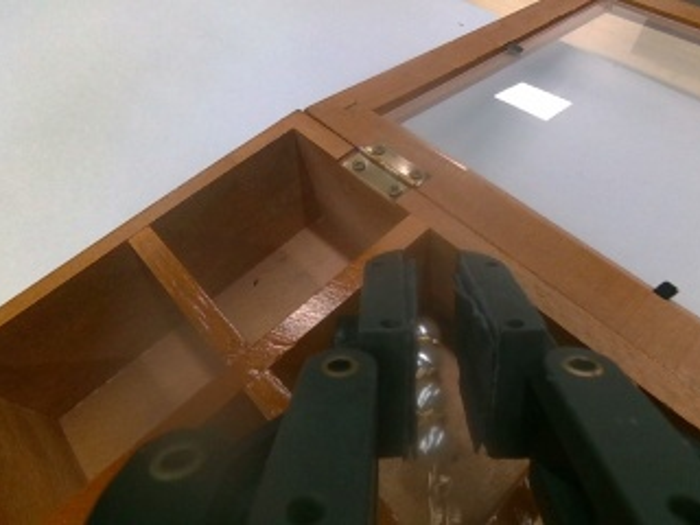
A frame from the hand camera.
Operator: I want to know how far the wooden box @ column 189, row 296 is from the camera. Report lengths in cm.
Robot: 13
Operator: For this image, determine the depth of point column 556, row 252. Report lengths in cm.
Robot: 12
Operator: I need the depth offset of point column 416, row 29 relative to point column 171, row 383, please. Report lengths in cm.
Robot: 10
